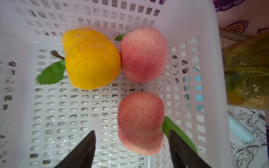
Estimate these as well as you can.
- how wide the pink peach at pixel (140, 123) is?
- 55 mm
